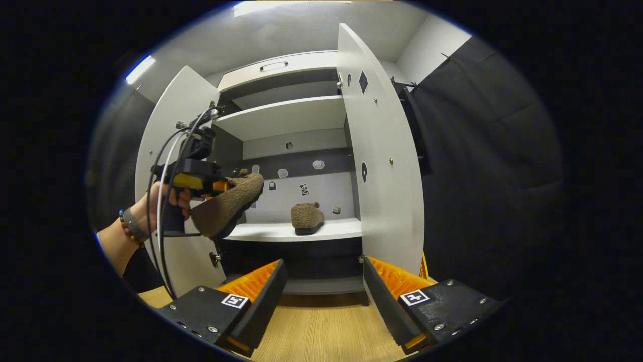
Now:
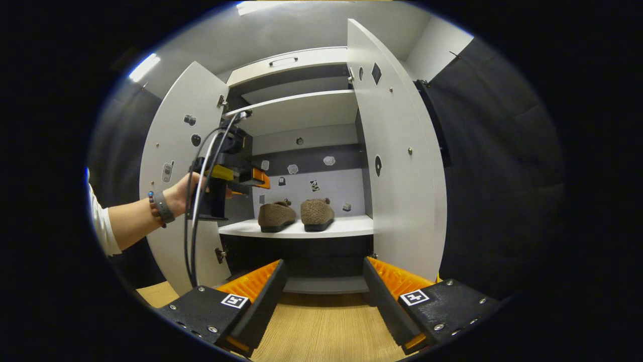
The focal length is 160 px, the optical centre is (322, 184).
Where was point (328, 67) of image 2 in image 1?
[318, 71]
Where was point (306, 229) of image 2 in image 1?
[297, 233]
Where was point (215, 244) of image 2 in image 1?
[210, 248]
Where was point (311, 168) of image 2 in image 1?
[300, 172]
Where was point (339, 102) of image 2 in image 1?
[328, 107]
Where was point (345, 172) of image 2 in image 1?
[334, 176]
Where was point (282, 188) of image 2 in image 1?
[273, 193]
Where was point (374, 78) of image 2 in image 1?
[361, 86]
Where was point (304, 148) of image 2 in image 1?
[293, 152]
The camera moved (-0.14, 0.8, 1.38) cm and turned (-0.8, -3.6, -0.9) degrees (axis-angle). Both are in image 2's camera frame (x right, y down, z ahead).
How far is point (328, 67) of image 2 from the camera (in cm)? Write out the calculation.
Match in image 1: (318, 71)
Lens distortion: too large to triangulate
Estimated depth: about 42.0 cm
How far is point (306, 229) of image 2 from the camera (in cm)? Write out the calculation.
Match in image 1: (297, 233)
Lens distortion: too large to triangulate
Estimated depth: about 39.4 cm
